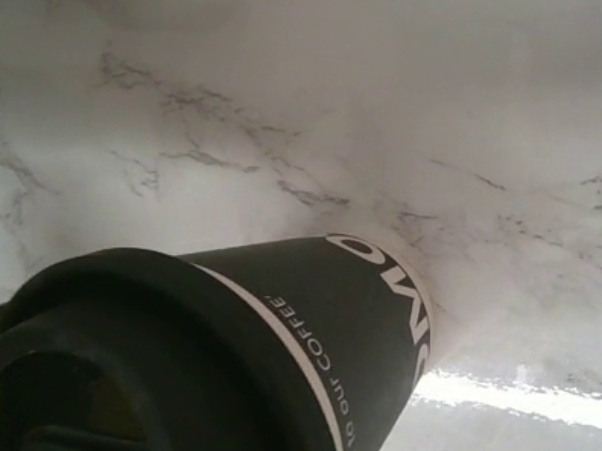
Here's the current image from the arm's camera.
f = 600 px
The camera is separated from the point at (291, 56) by 21.3 cm.
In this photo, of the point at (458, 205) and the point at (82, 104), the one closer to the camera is the point at (458, 205).
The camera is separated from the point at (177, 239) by 25.6 cm.
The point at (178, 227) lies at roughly 25.4 cm from the camera.
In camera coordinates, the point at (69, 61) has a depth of 27.0 cm.
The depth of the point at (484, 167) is 18.4 cm.
